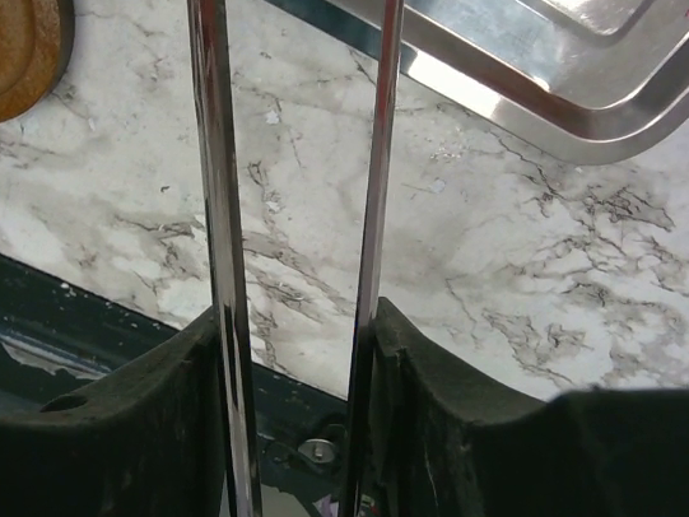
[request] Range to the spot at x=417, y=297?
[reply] Looks like 28.1 cm.
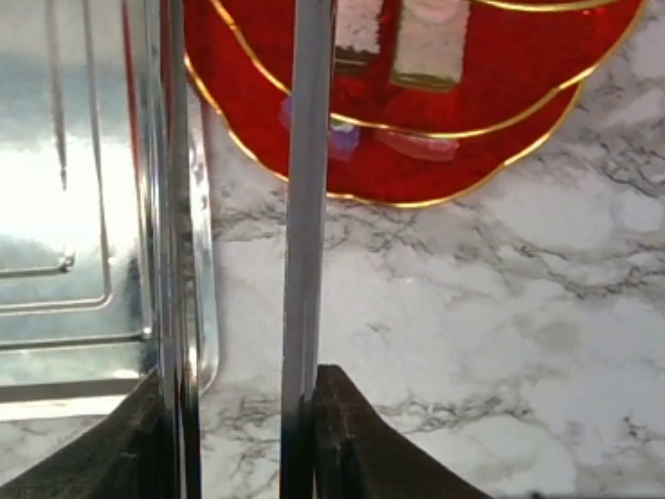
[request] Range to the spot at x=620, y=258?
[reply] Looks like 45.4 cm.
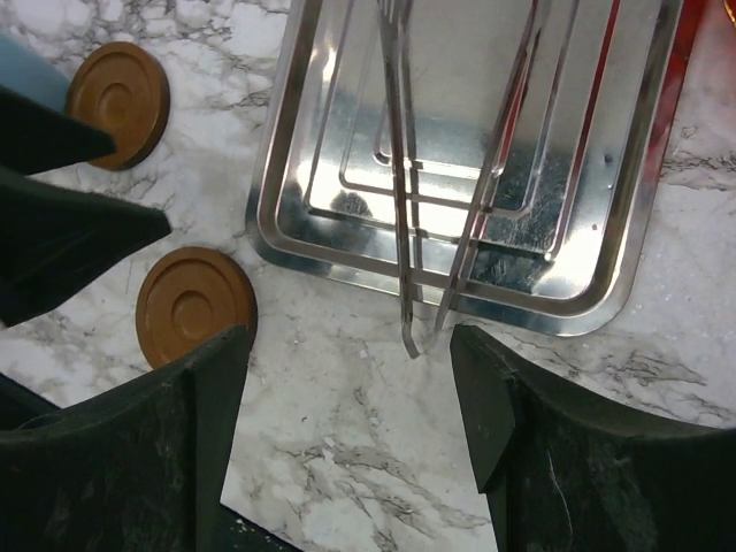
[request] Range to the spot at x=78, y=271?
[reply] Looks like 21.5 cm.
